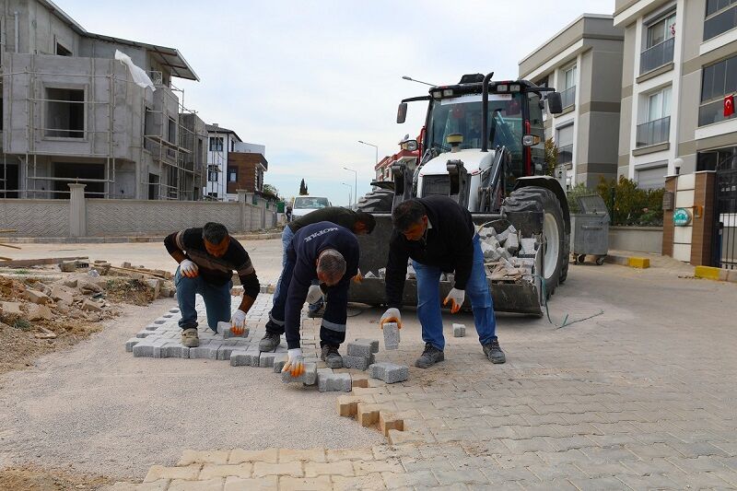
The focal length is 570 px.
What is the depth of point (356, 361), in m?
4.54
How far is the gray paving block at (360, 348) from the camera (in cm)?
462.5
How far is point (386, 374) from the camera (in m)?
4.21
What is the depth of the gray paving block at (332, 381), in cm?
405.1
